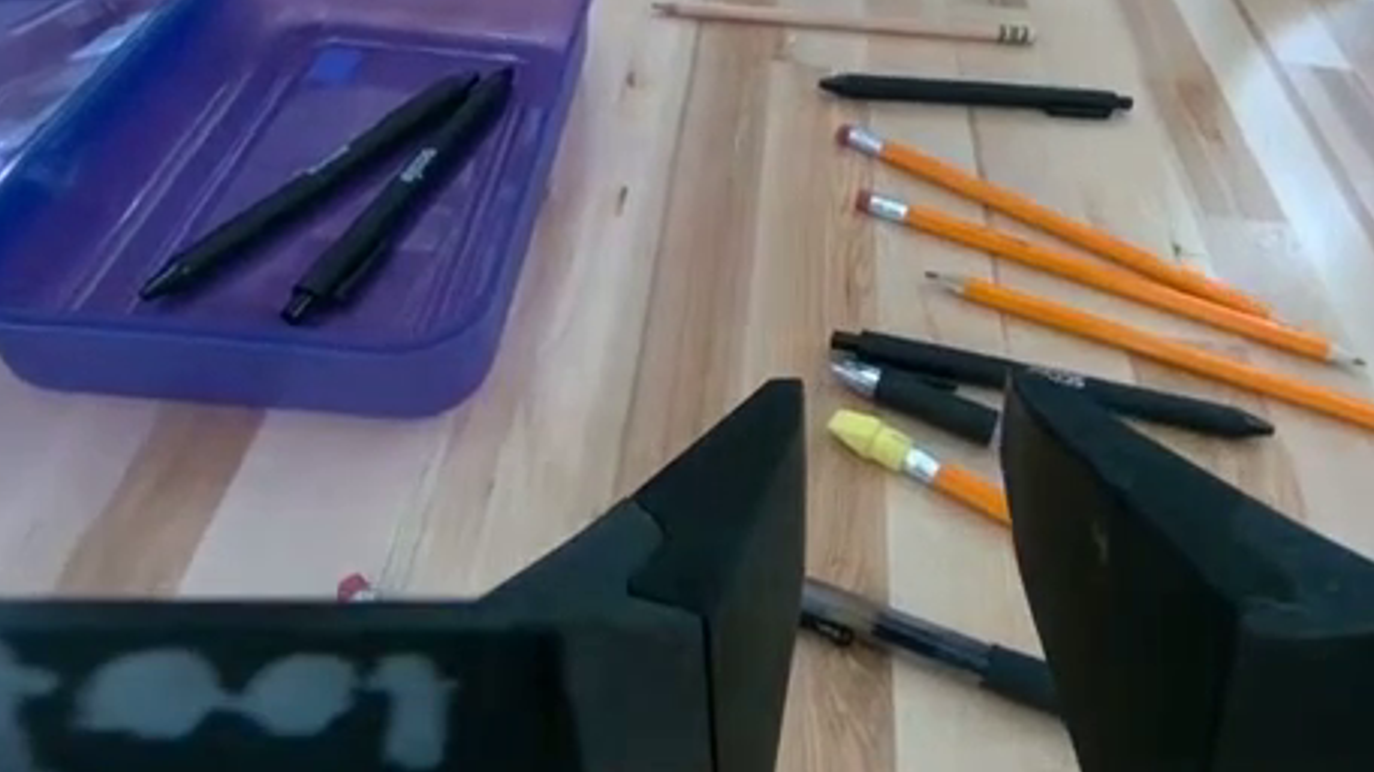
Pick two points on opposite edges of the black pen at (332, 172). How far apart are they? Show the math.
True span ≈ 13.7 cm
Opposite edges: (144, 297), (478, 76)
Apparent span = √((478 - 144)² + (297 - 76)²) = 400 px
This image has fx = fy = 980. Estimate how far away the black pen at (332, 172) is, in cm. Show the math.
Distance = focal length · true span / apparent span = 980 · 13.7 / 400 = 33.6 cm
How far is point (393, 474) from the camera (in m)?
0.258
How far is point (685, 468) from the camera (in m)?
0.081
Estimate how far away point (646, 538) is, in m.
0.069
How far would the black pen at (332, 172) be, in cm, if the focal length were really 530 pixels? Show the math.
Distance = focal length · true span / apparent span = 530 · 13.7 / 400 = 18.2 cm
